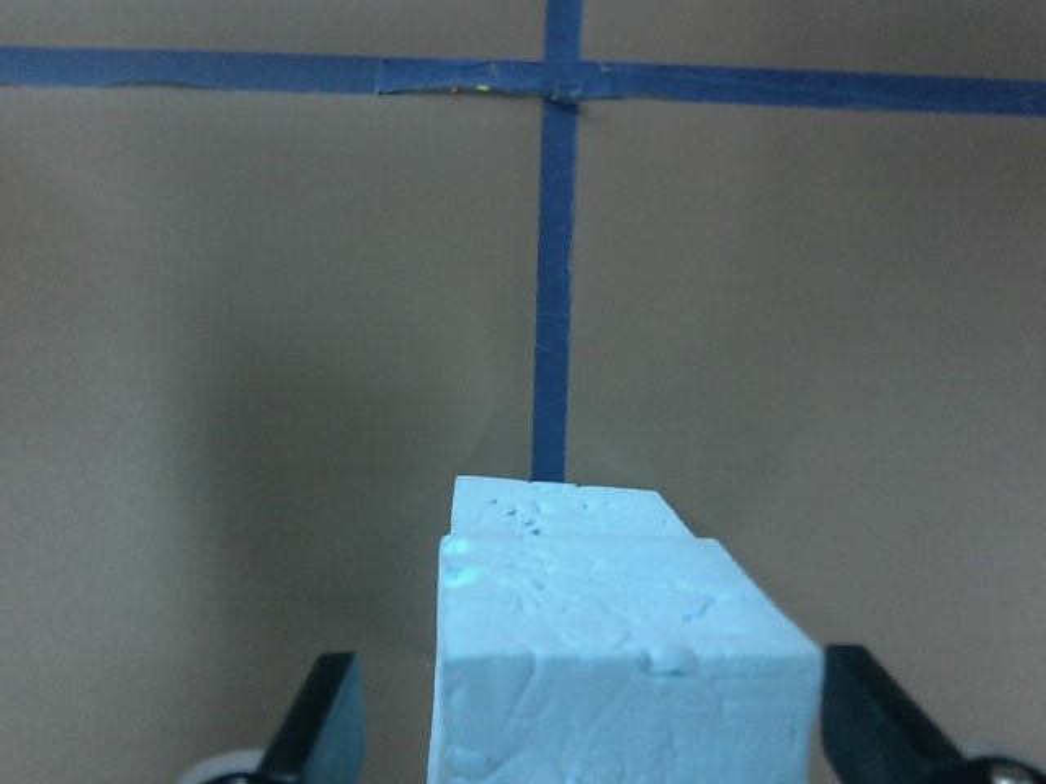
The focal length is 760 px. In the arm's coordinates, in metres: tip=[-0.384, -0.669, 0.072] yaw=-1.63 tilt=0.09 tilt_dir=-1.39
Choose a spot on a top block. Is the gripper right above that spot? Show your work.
Top block: pixel (620, 652)
Going straight down, the gripper lands at: (586, 666)
Gap right in the image ≈ 0.001 m
Gap up in the image ≈ 0.017 m
Image right, in the arm's axes = (cos(yaw), sin(yaw)) = (cos(-1.63), sin(-1.63)) = (-0.059, -0.998)
Image up, in the arm's axes = (-sin(yaw), cos(yaw)) = (0.998, -0.059)
Move = gap right × image right + gap up × image up = 0.001 × (-0.059, -0.998) + 0.017 × (0.998, -0.059) = (0.017, -0.002) m
Target = tip + move = (-0.384, -0.669) + (0.017, -0.002) = (-0.367, -0.671) m
Distance to move = √(0.017² + (-0.002)²) = 0.017 m
Lined up (within 0.02 m)? 0.017 < 0.02, so yes
